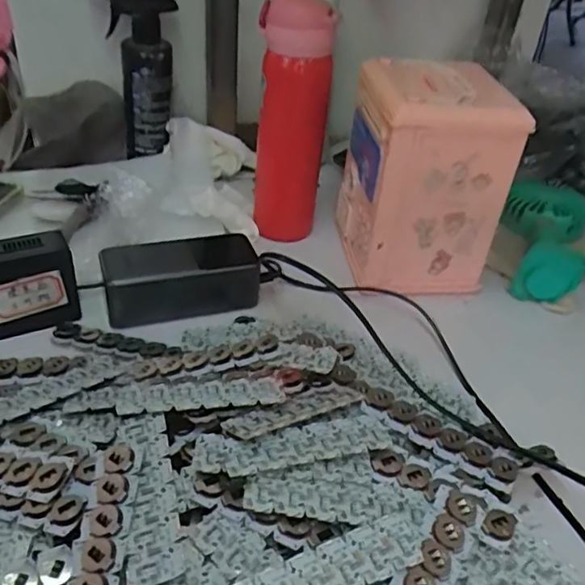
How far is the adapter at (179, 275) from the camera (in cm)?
51.9
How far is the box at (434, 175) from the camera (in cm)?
56.5
